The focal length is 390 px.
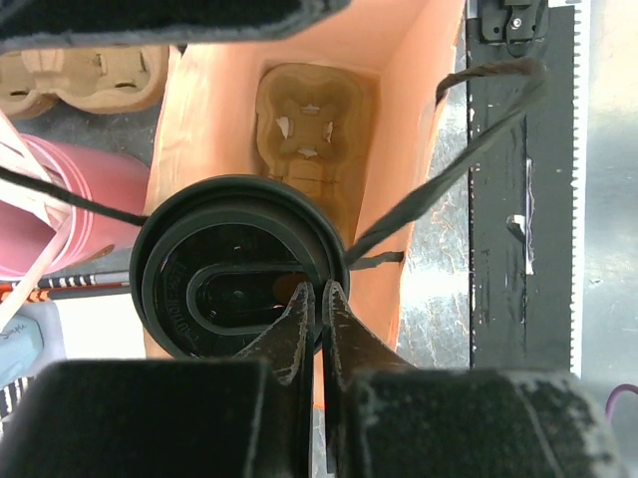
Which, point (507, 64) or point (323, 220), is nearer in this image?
point (323, 220)

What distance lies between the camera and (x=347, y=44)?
12.75 inches

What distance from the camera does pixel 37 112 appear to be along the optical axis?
0.370m

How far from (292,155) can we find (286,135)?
0.098 feet

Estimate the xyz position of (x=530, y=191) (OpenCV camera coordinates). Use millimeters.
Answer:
(227, -54, 427)

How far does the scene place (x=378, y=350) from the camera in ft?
0.280

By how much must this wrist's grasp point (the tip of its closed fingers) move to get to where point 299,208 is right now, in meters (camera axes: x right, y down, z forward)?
(-0.008, -0.031, 0.000)

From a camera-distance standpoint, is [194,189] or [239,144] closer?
[194,189]

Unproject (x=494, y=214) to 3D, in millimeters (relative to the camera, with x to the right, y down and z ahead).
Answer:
(189, -29, 434)

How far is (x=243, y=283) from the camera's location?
15.3 cm

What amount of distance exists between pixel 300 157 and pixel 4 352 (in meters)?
0.348

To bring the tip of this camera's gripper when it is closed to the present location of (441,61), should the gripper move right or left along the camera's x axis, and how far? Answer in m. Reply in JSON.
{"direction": "right", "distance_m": 0.061}

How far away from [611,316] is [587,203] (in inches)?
5.37

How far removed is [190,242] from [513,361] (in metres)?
0.435

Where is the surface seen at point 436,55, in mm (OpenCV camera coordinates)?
(59, -98, 206)

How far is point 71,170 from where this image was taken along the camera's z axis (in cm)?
28.6

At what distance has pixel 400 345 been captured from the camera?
0.453 metres

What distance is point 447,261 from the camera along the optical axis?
44.1 cm

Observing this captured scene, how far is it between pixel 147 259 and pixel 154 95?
27.5cm

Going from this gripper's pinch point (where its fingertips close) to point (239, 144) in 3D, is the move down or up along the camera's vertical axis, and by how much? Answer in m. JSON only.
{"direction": "up", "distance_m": 0.098}

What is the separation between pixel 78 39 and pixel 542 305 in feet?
1.630

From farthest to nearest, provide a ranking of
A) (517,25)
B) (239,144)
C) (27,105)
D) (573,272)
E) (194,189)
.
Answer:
(573,272), (517,25), (27,105), (239,144), (194,189)

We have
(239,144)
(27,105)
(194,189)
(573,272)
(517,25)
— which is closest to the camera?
(194,189)

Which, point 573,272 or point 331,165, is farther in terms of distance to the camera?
point 573,272

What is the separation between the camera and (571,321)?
449 mm

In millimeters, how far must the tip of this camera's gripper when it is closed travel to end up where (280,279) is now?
16

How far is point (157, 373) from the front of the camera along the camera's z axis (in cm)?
3.3
